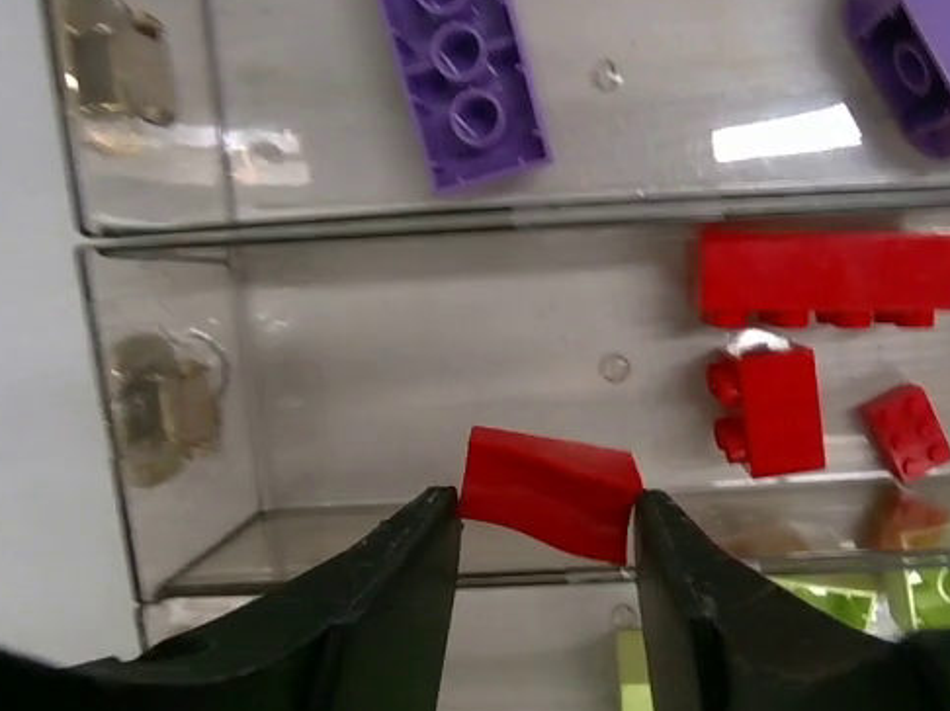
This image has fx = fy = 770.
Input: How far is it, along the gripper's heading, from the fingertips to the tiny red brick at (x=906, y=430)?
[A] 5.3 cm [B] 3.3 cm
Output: A
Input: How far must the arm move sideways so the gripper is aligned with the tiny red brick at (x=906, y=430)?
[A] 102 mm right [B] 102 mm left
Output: A
